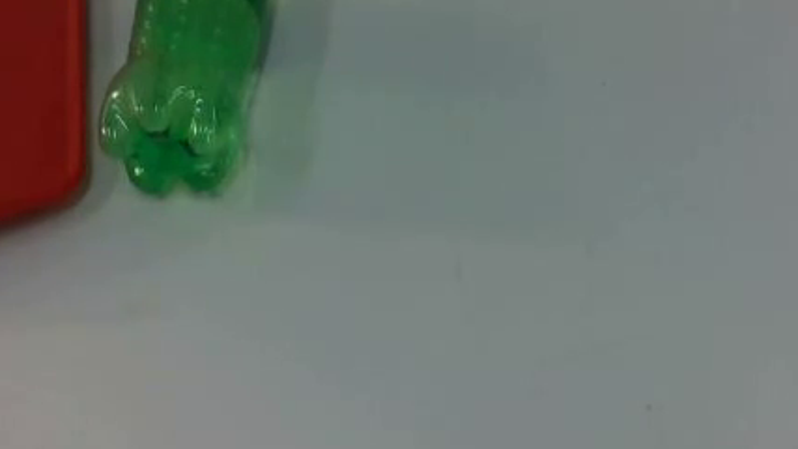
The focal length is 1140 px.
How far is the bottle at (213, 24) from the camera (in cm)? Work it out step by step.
Real size: about 5.9 cm
Edges: (137, 6), (262, 37)
Size in the image = sqrt((262 - 137)^2 + (37 - 6)^2) = 129 px
Depth = focal length * real size / size in the image = 1140 * 5.9 / 129 = 52.1 cm
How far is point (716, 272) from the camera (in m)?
0.492
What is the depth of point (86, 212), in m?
0.519
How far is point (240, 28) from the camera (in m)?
0.535
